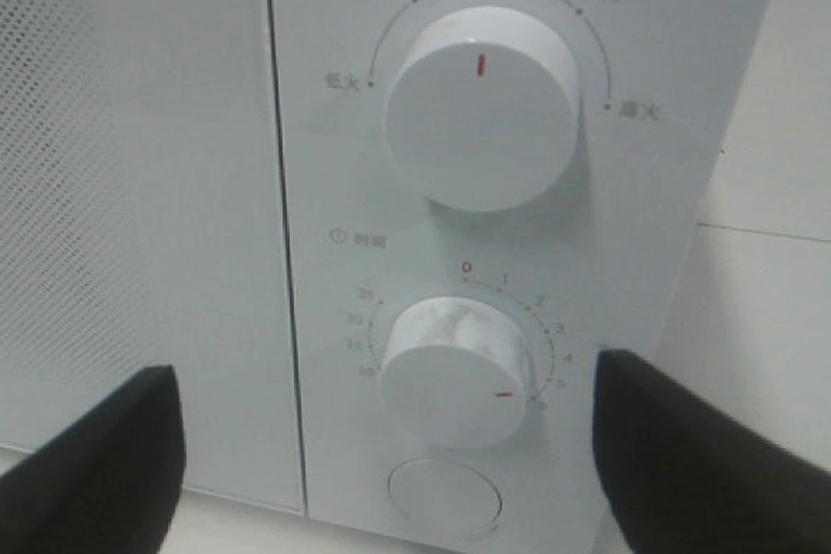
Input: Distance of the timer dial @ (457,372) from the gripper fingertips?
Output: 49 mm
